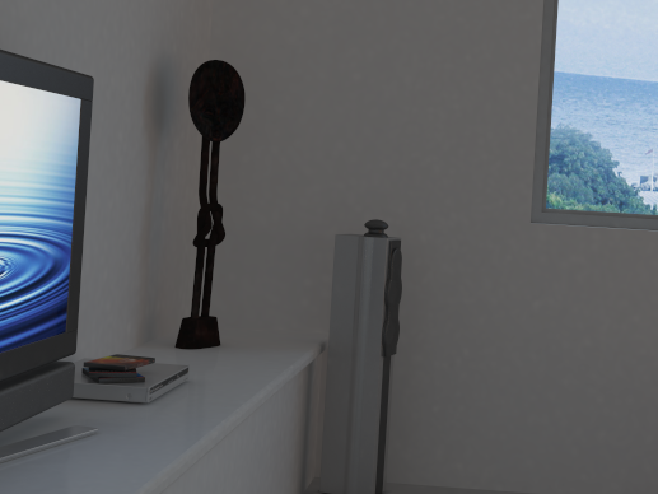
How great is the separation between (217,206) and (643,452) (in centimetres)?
217

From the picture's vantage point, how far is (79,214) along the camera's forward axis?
121 inches

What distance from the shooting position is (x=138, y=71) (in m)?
4.22

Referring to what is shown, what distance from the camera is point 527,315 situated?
16.4 feet

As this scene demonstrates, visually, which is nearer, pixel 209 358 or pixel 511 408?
pixel 209 358

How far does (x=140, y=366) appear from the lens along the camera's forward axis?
3.51 metres

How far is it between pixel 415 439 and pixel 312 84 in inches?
65.5

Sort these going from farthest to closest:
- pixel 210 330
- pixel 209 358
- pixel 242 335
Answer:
pixel 242 335 > pixel 210 330 > pixel 209 358

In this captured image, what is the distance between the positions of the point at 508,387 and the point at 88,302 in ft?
6.59

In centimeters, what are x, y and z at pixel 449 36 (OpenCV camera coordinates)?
(54, -95, 500)

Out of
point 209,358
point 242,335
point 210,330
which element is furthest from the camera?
point 242,335

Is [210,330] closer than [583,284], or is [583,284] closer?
[210,330]

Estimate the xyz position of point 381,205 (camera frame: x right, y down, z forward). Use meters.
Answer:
(0.24, -0.19, 5.09)

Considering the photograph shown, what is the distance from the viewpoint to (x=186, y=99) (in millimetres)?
4864

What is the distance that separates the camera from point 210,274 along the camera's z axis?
4.55 meters

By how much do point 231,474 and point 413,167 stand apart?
1.99 metres

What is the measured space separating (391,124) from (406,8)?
53 cm

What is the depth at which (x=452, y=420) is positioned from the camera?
16.7 feet

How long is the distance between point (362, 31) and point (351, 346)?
1.43 metres

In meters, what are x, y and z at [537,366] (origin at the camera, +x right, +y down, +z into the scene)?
(0.93, 0.53, 5.01)

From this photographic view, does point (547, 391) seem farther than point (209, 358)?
Yes

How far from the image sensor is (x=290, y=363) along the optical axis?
4226 mm

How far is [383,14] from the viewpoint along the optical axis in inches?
199
